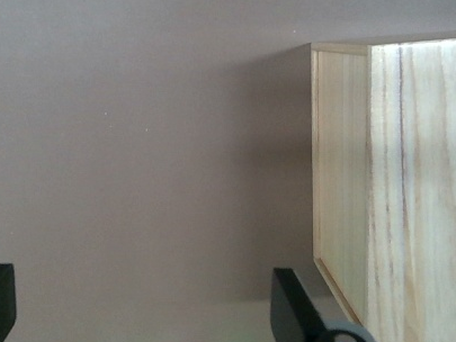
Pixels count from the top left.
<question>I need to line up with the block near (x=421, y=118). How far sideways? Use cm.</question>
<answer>26.2 to the right</answer>
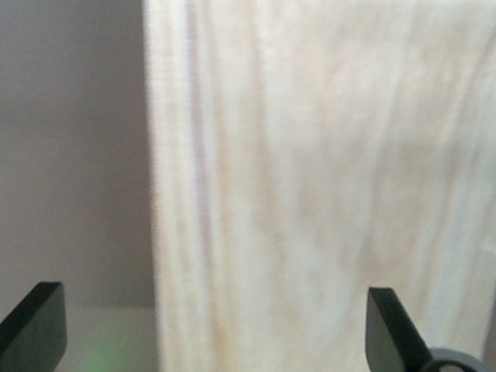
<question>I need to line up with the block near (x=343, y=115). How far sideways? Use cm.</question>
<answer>7.3 to the right</answer>
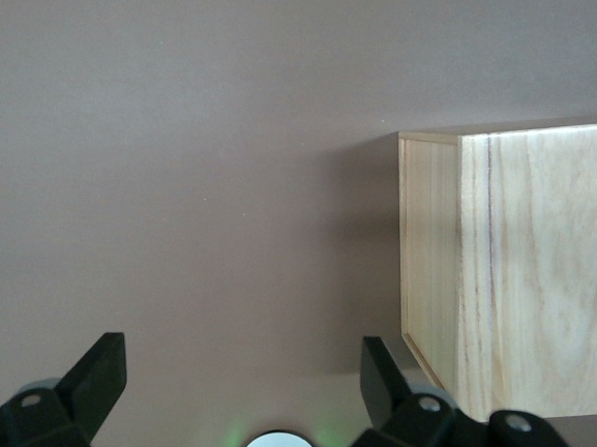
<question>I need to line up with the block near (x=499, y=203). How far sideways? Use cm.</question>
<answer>25.4 to the right</answer>
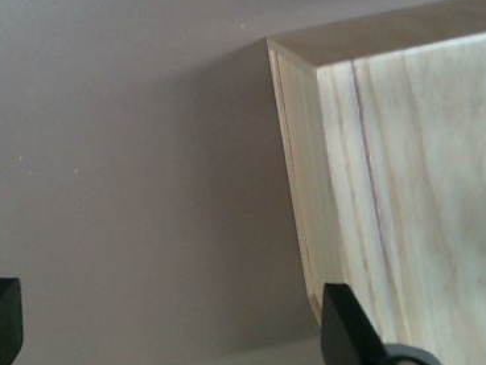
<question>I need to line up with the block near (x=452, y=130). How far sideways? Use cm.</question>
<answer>20.2 to the right</answer>
